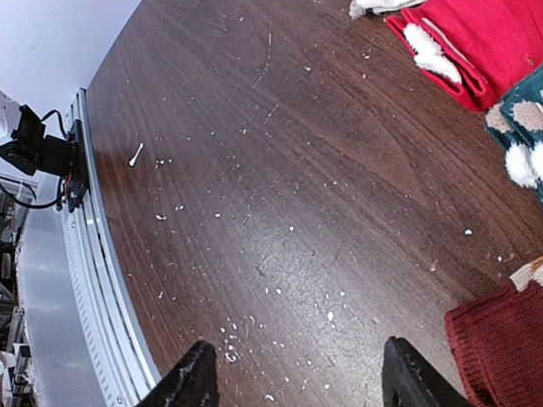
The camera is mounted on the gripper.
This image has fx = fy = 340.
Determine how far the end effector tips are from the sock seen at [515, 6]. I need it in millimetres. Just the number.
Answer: 206
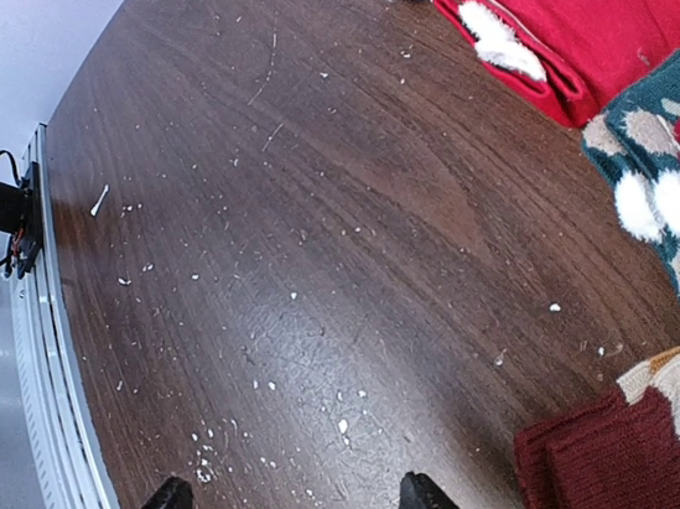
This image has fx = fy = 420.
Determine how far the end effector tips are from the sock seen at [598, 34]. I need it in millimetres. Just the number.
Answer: 184
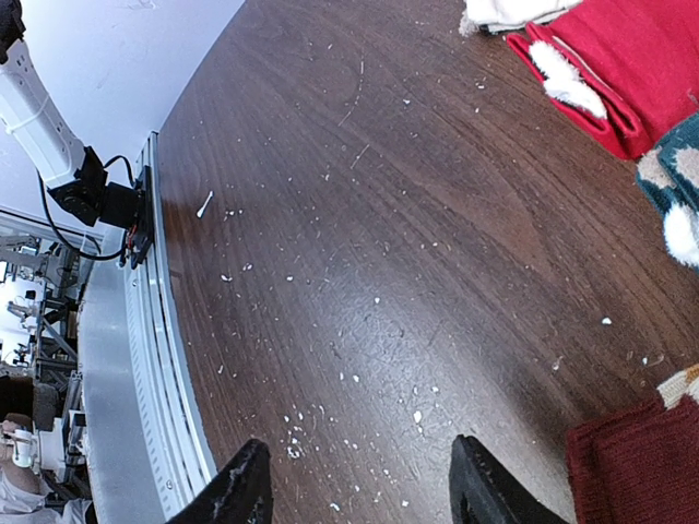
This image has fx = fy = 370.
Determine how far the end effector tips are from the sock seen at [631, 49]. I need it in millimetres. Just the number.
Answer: 189
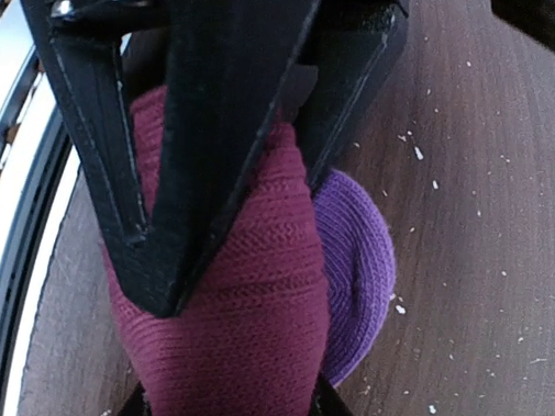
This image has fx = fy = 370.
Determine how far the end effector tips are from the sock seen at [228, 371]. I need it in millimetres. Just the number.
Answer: 34
